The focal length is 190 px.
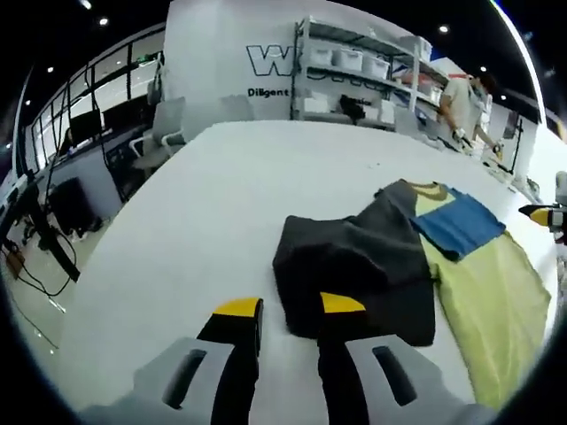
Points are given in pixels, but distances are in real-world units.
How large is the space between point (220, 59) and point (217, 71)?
0.542 ft

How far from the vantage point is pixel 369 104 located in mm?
2314

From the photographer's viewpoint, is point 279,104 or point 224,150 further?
point 279,104

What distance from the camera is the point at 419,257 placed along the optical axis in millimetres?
152

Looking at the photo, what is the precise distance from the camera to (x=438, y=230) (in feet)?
0.635

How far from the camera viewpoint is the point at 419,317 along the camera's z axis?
107 millimetres

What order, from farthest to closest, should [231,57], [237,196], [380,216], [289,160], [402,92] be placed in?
[402,92]
[231,57]
[289,160]
[237,196]
[380,216]

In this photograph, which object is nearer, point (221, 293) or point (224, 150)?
point (221, 293)

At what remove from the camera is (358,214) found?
228mm

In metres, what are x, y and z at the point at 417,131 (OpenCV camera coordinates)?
(1.556, -0.969, 1.696)

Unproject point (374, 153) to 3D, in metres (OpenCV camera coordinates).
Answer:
(0.243, -0.165, 0.469)

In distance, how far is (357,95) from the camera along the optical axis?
221.4 centimetres

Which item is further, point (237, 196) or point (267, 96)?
point (267, 96)

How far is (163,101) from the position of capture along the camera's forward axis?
4.718 feet

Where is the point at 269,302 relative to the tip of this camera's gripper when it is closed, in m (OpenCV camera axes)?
(-0.011, 0.018, 0.007)

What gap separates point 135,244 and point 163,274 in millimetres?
71

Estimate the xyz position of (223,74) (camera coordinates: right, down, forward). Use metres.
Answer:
(-0.787, -1.694, 1.757)

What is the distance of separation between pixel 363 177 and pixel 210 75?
2.330 meters

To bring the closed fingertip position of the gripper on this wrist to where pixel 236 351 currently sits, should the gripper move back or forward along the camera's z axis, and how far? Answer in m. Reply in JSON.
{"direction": "back", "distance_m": 0.069}

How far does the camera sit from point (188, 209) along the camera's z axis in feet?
0.738

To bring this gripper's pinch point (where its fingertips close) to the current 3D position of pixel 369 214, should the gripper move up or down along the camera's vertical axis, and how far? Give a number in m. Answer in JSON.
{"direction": "up", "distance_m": 0.048}

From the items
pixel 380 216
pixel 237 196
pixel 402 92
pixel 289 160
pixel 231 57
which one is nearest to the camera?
pixel 380 216

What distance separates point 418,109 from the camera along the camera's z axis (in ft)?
7.676

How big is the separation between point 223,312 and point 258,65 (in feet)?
8.504

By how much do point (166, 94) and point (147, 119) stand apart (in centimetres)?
35.9

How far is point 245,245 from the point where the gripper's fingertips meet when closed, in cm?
6.9

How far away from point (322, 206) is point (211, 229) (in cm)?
14.0
